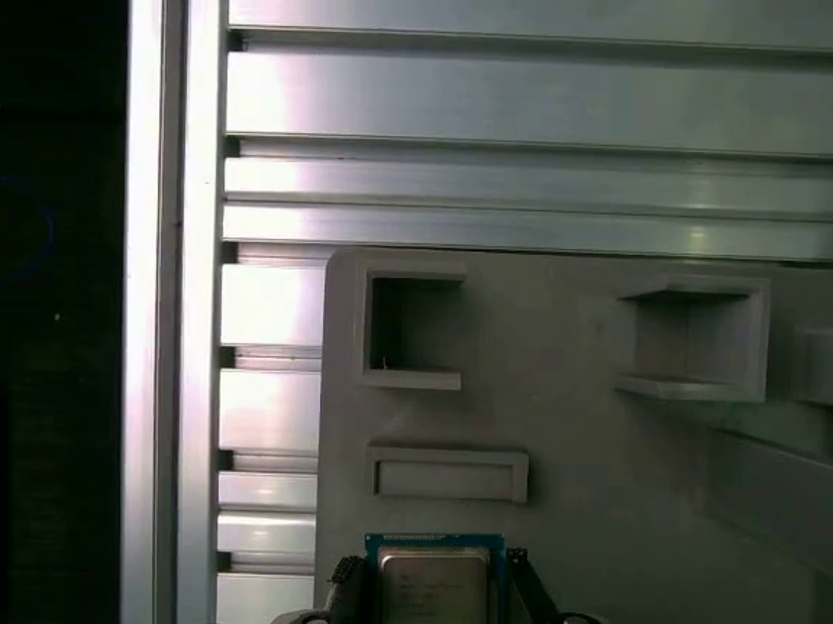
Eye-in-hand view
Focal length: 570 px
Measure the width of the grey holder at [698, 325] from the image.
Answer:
4.6cm.
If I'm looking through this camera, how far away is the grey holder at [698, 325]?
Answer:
19.8cm.
